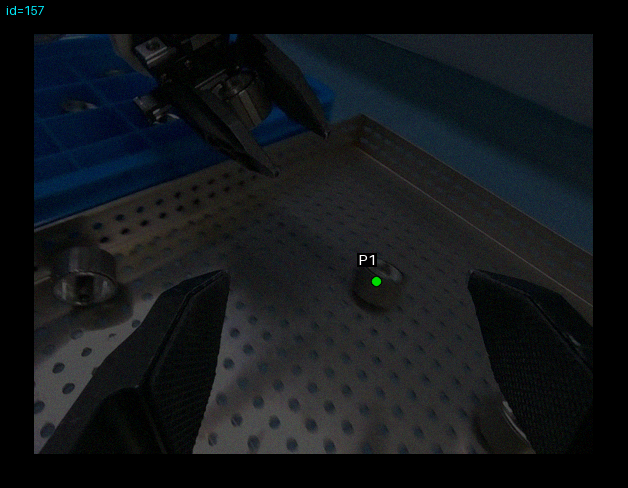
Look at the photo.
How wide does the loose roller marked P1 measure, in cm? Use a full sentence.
The loose roller marked P1 has a width of 3.6 cm.

